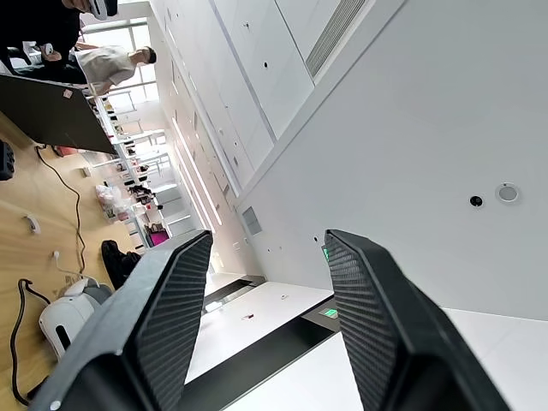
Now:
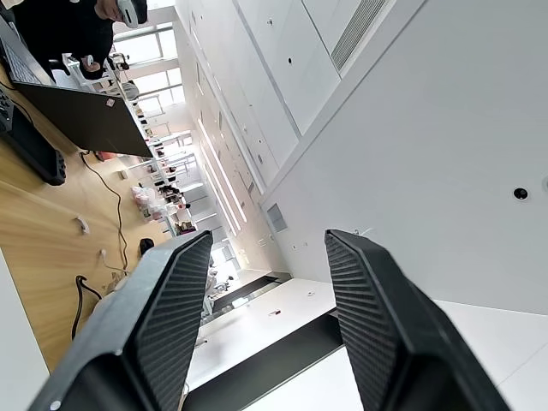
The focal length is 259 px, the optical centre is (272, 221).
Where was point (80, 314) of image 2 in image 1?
[21, 321]
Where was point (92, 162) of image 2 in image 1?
[48, 157]
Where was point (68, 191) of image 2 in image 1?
[17, 187]
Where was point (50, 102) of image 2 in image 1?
[2, 92]
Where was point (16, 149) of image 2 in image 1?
out of view
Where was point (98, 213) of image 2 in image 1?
[52, 212]
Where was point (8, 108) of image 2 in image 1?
out of view
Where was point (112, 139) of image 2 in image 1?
[71, 133]
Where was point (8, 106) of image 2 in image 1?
out of view
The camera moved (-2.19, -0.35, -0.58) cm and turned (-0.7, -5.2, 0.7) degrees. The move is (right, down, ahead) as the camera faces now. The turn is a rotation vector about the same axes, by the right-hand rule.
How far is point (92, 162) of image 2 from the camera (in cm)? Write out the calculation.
Match in image 1: (48, 157)
Lens distortion: small
Without the rotation = (48, 157) rotated by (0.7, 5.2, -0.7) degrees = (85, 161)
Shift in x = 85 − 92 = -7 px, too small to triangulate
Estimated depth ≈ 93.6 cm
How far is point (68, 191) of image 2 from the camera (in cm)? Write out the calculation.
Match in image 1: (17, 187)
Lens distortion: small
Without the rotation = (17, 187) rotated by (0.7, 5.2, -0.7) degrees = (59, 189)
Shift in x = 59 − 68 = -9 px, too small to triangulate
Estimated depth ≈ 64.3 cm
